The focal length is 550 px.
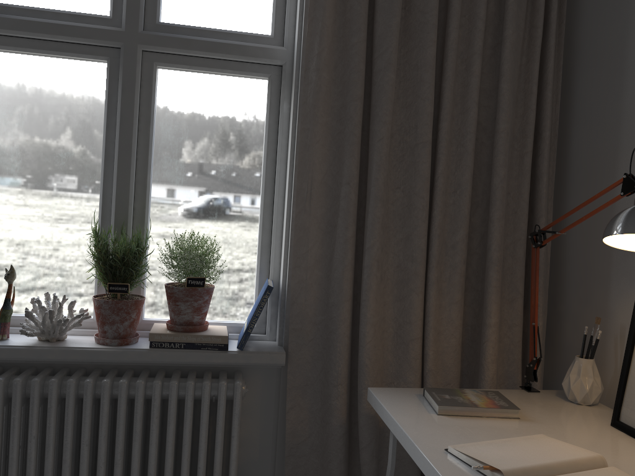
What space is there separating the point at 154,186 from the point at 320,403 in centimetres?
89

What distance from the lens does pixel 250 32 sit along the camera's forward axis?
1861 mm

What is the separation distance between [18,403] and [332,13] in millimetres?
1458

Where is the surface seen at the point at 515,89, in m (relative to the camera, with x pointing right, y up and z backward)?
(0.64, 0.47, -1.77)

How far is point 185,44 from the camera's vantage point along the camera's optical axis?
178 cm

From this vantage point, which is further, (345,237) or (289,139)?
(289,139)

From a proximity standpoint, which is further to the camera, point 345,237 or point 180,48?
point 180,48

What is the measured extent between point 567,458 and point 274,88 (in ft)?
4.51

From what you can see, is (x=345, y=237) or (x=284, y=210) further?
(x=284, y=210)

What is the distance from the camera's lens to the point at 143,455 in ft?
5.53

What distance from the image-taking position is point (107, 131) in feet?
5.82

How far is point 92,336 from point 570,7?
1.91 meters

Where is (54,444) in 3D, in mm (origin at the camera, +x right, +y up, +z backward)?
(-750, -593, -1566)

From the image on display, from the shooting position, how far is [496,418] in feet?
4.43

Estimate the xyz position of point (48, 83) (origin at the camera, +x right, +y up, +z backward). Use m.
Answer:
(-0.86, 0.49, -1.76)

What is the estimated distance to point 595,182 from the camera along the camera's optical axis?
167 centimetres

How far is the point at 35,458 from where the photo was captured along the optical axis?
5.11 ft

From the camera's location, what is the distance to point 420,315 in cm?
171

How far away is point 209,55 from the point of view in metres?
1.80

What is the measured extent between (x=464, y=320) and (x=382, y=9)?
102 centimetres

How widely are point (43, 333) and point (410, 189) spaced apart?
1.19 metres
